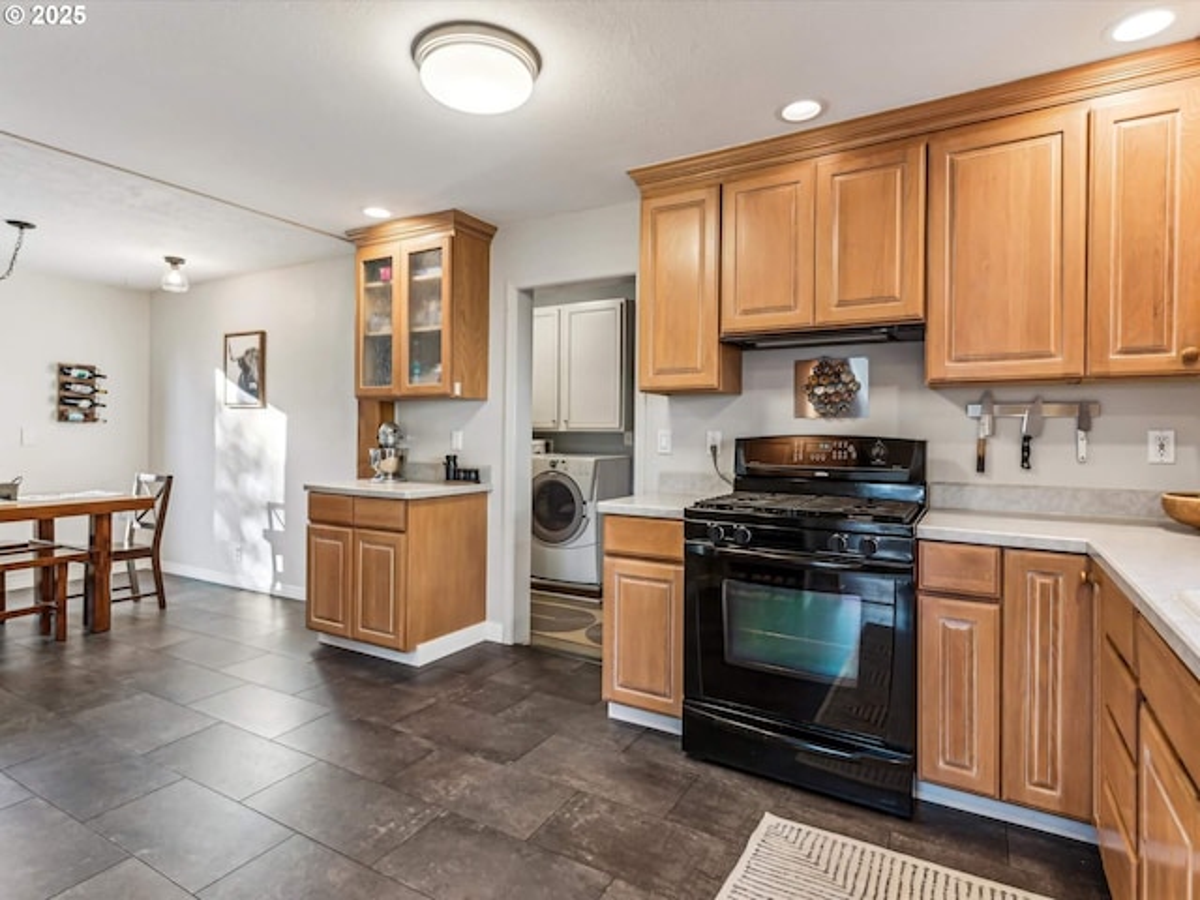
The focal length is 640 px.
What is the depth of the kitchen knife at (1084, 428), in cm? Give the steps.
Edges: (1086, 400), (1079, 463)
Actual size parallel to the image plane ~ 22.9 cm
Size in pixels = sqrt((1086 - 1079)**2 + (463 - 400)**2) = 63 px
Depth = focal length * actual size / size in pixels = 640 * 22.9 / 63 = 232.6 cm
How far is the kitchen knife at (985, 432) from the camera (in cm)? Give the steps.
Edges: (989, 391), (982, 474)
Actual size parallel to the image plane ~ 31.9 cm
Size in pixels = sqrt((989 - 982)**2 + (474 - 391)**2) = 83 px
Depth = focal length * actual size / size in pixels = 640 * 31.9 / 83 = 246.0 cm
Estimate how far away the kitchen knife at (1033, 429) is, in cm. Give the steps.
Edges: (1039, 396), (1020, 469)
Actual size parallel to the image plane ~ 28.0 cm
Size in pixels = sqrt((1039 - 1020)**2 + (469 - 396)**2) = 75 px
Depth = focal length * actual size / size in pixels = 640 * 28.0 / 75 = 238.9 cm
